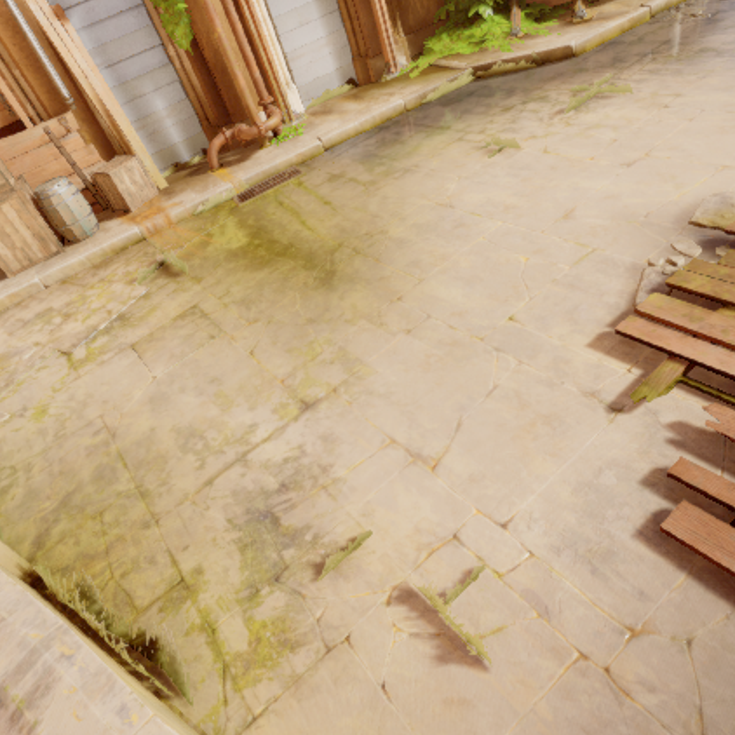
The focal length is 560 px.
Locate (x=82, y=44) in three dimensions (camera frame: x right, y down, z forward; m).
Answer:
(-4.14, -4.70, 7.89)

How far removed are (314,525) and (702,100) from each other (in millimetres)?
6244

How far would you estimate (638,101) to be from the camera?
21.6ft

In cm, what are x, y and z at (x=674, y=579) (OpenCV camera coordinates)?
(147, 101, 272)

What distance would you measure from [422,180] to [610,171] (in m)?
2.13

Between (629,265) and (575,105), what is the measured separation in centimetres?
354

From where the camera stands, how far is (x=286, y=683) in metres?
2.89

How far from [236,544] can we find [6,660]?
1.62 m

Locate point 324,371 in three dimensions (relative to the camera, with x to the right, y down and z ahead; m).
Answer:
(-0.35, 0.03, 4.60)

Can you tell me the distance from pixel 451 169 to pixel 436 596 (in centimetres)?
525

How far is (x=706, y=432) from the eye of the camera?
10.6 feet

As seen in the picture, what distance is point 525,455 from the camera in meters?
3.46

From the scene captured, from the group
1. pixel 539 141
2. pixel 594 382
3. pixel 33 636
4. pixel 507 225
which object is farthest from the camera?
pixel 539 141

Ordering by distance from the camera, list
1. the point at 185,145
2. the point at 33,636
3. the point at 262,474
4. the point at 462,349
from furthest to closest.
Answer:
1. the point at 185,145
2. the point at 462,349
3. the point at 262,474
4. the point at 33,636

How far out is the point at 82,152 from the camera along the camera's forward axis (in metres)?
8.37

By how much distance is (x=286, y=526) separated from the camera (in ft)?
11.8

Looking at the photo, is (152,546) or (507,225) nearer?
(152,546)

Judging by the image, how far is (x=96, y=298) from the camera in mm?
6899

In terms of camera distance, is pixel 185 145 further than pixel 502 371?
Yes

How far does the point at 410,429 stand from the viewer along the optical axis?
3.88m

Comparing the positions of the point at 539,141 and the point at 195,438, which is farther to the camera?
the point at 539,141

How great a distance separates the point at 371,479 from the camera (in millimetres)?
3663

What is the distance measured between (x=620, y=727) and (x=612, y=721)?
35 mm
